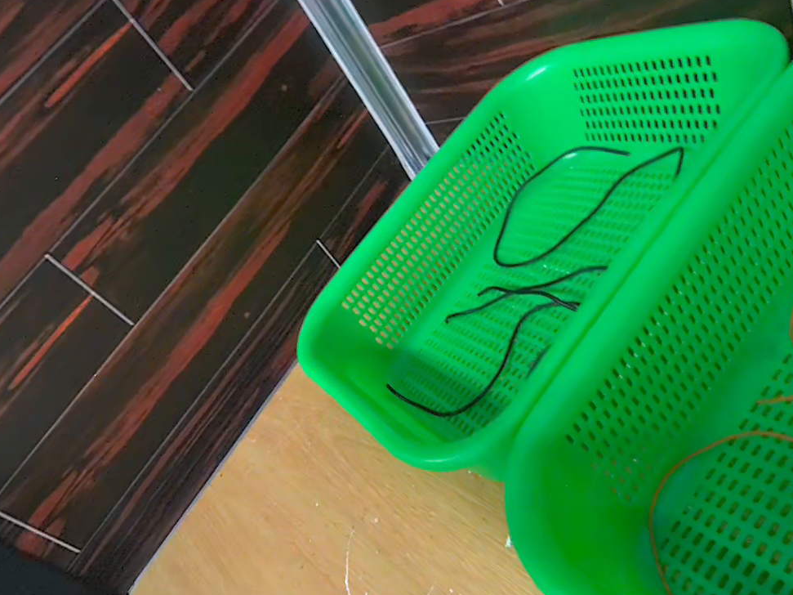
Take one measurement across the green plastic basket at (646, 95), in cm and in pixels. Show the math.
True span ≈ 37.2 cm
Opposite edges: (375, 436), (655, 31)
Span in the image = sqrt((655 - 375)^2 + (436 - 31)^2) = 492 px
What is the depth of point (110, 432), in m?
0.636
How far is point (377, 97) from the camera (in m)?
0.740
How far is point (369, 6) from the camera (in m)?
0.650
